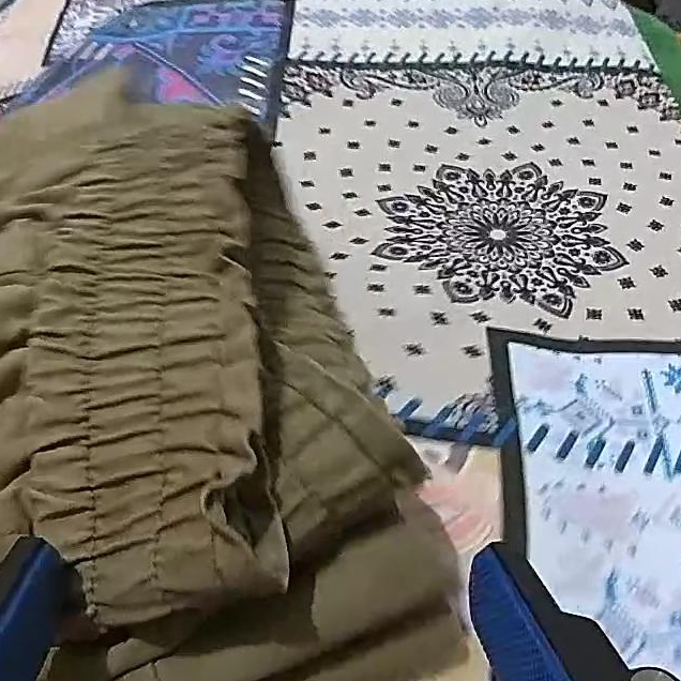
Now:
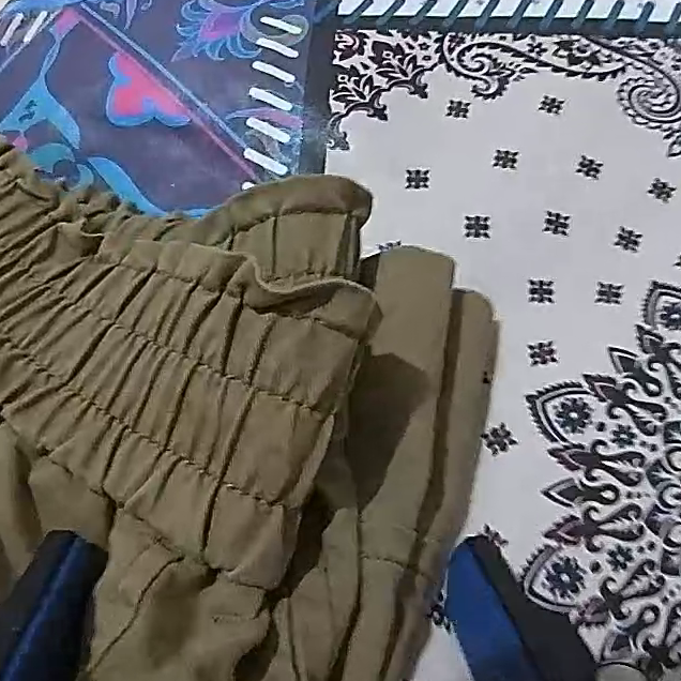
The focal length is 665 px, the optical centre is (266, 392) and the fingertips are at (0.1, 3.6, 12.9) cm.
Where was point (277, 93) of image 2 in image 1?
[254, 92]
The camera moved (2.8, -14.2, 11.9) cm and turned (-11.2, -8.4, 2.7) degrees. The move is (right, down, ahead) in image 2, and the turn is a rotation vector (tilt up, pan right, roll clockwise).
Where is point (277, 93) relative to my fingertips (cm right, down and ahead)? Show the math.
In image 1: (254, 92)
Lens distortion: too large to triangulate
Depth by eye ≈ 18.2 cm
Right of the camera ≈ 0.4 cm
Down from the camera ≈ -8.8 cm
Offset = (right, down, depth) - fingertips = (0.4, -8.8, 18.2) - (0.1, 3.6, 12.9) = (0.3, -12.4, 5.3) cm
Between the fingers? no
